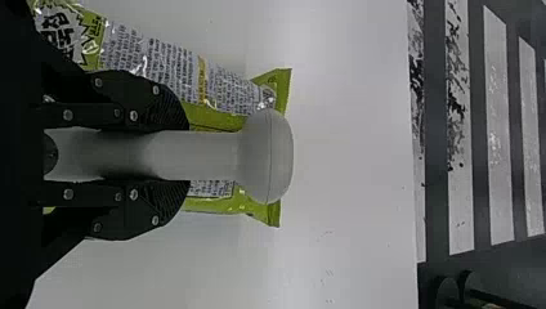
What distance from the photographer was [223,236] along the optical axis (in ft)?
0.961

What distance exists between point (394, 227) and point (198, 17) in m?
0.415

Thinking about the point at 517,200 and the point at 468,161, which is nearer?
the point at 468,161

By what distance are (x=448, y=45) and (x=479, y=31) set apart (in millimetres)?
680

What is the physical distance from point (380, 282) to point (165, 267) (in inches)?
12.84

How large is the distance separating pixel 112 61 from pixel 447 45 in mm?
2596

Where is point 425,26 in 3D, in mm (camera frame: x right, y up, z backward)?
(1081, 928, -2025)

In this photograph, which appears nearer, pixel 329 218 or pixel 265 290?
pixel 265 290

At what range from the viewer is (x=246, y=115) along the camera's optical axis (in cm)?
24.7

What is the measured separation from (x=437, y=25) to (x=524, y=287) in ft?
8.937

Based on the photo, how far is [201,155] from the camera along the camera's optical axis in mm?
188

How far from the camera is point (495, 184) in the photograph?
100.66 inches

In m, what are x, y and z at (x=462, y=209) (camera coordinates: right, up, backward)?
(1.458, -0.440, -2.181)

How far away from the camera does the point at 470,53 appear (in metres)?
2.430

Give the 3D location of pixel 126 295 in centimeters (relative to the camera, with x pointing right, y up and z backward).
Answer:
(-13.0, -12.3, -24.0)

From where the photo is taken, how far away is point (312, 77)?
14.91 inches

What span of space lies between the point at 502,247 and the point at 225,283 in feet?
10.503

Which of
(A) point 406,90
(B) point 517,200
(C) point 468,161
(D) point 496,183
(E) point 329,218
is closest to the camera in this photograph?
(E) point 329,218

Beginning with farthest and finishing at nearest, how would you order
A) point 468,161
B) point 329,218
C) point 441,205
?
point 468,161 > point 441,205 > point 329,218

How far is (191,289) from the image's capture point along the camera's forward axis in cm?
27.0

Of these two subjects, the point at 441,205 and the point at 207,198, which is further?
the point at 441,205

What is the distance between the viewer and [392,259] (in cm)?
44.6

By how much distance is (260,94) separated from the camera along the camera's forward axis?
0.261 metres
